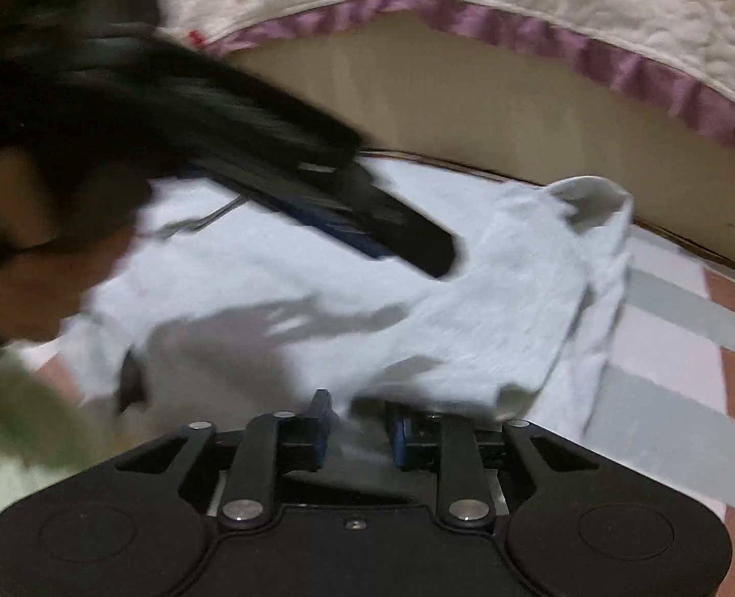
Prompt: Which of pixel [365, 116] and pixel [154, 301] is the camera farther from?
Response: Pixel [365, 116].

Prompt: Which of pixel [261, 301] and pixel [607, 166] is the camera farther from?
Response: Pixel [607, 166].

Prompt: Which of pixel [255, 56] and pixel [666, 425] is the camera farther from?
Response: Pixel [255, 56].

Prompt: So how far is pixel [154, 301] from pixel [666, 425]?
Response: 0.333 m.

Prompt: Now find how far pixel [607, 166] is from pixel [261, 301].
Response: 0.374 m.

